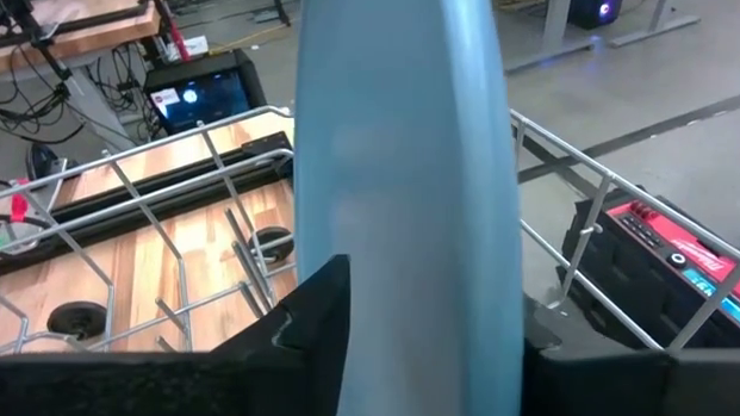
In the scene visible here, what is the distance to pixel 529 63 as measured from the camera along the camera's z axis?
2.424 m

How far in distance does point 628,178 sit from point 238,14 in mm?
3757

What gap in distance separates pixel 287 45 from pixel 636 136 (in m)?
2.625

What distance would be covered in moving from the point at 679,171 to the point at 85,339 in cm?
200.1

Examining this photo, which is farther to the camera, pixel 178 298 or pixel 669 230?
pixel 669 230

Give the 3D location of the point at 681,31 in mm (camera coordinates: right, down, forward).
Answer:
(2035, -1153, 2485)

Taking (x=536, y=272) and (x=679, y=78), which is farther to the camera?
(x=679, y=78)

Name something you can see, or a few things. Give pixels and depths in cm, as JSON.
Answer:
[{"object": "lit blue screen", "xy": [188, 101], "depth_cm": 182.0}]

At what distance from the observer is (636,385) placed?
0.135ft

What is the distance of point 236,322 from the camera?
1.131 feet

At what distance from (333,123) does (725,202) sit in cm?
185.6

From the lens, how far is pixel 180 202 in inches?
18.21

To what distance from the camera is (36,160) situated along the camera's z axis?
0.524 meters

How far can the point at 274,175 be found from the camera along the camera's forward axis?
0.479 m

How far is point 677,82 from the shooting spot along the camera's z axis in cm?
206.8

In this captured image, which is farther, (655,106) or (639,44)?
(639,44)

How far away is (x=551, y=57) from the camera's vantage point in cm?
244.9

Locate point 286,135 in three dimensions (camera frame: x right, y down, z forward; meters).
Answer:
(-0.112, -0.098, 0.523)
